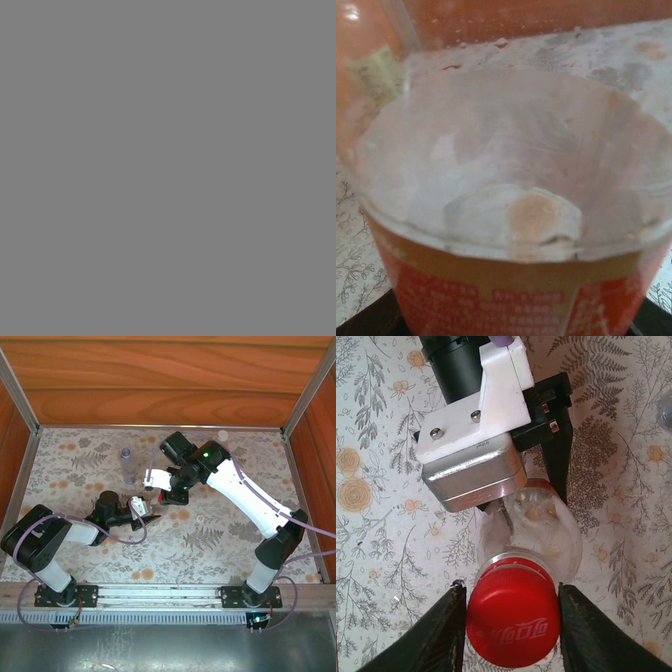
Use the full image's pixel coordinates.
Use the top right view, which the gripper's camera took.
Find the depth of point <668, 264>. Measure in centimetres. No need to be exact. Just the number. 18
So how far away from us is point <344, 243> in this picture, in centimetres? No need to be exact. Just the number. 26
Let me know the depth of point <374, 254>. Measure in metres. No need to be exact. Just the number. 0.25
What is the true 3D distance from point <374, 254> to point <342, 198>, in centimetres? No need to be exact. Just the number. 11
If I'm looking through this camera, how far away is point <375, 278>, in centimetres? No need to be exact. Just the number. 23
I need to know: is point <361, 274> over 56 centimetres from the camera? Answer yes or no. No.
